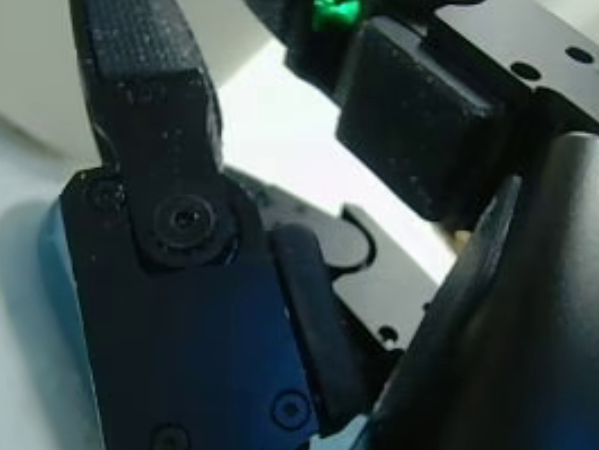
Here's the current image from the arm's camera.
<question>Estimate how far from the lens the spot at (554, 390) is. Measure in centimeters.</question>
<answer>5.5 centimeters</answer>
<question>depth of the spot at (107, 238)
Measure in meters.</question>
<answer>0.079 meters</answer>
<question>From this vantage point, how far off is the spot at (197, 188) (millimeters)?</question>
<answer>80 millimeters</answer>
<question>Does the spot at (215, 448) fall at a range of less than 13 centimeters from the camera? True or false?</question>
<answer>true</answer>
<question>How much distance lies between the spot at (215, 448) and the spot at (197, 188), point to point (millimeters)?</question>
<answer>30 millimeters</answer>
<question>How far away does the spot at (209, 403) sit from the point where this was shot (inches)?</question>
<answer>2.9 inches</answer>
